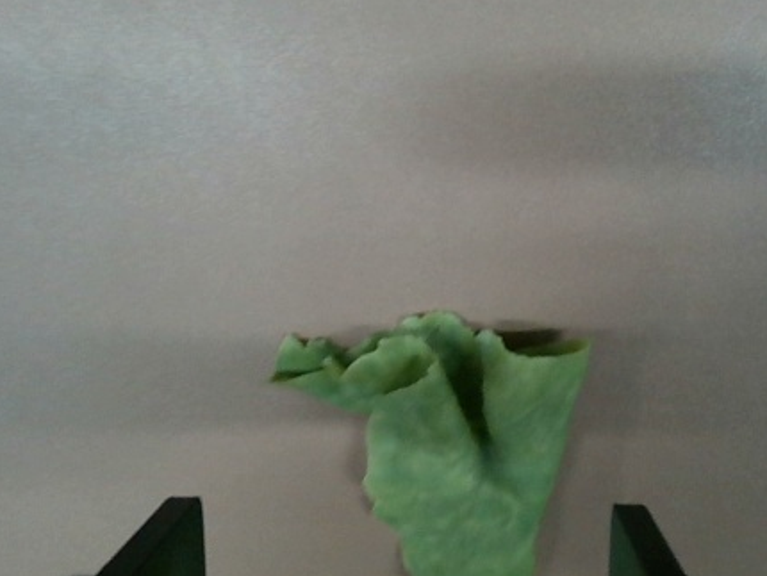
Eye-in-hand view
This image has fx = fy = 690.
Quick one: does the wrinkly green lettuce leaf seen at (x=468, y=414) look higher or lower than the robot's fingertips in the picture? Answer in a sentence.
The wrinkly green lettuce leaf seen at (x=468, y=414) is higher in the picture.

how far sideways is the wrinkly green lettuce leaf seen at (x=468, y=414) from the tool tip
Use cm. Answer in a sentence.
The lateral offset of the wrinkly green lettuce leaf seen at (x=468, y=414) from the gripper fingertips is 1.6 cm to the right.

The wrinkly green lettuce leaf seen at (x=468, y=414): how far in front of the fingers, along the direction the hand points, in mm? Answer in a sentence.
The along-axis distance from the fingertips to the wrinkly green lettuce leaf seen at (x=468, y=414) works out to 69 mm.

